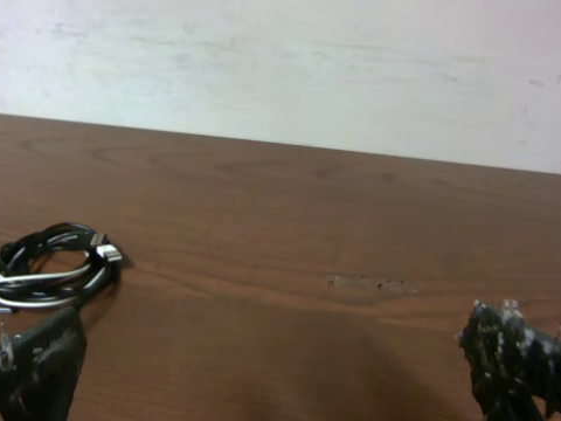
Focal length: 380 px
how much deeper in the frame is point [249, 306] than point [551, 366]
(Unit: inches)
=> Relative to point [551, 366], point [249, 306] is further back by 9.7in.
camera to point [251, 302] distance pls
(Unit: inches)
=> Looking through the camera, point [251, 302] is about 12.8in away.
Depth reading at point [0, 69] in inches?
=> The distance from the camera to point [0, 69] is 23.7in.
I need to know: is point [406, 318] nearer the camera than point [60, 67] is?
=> Yes
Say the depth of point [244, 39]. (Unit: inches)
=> Point [244, 39] sits 21.2in from the camera.
